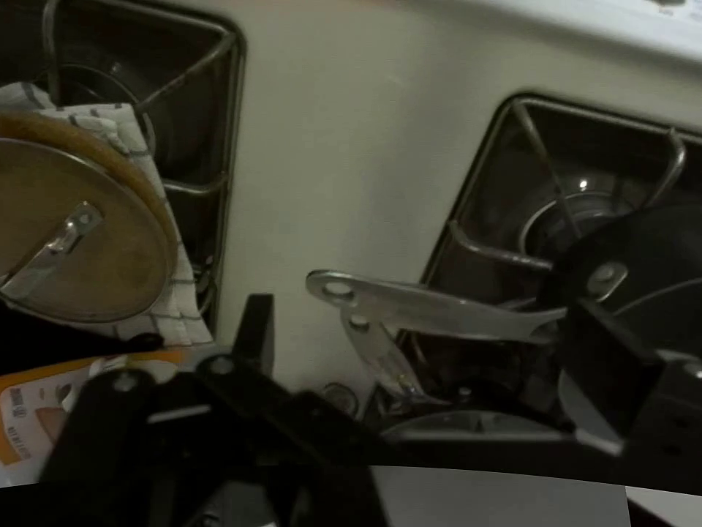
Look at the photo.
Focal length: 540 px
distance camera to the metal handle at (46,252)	34 cm
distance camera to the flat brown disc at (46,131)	31 cm
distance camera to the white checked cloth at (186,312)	42 cm
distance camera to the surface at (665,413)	10 cm
